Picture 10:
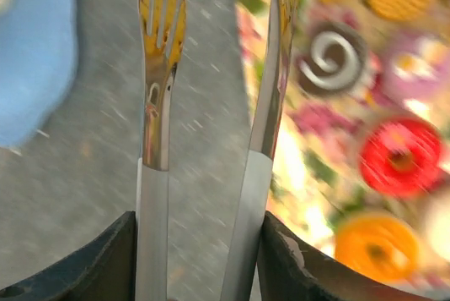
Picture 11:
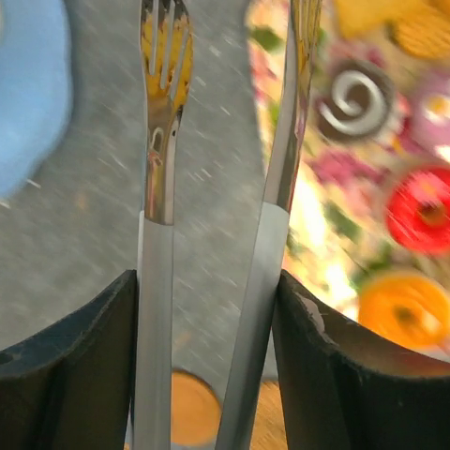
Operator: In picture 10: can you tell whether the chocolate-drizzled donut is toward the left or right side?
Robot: right
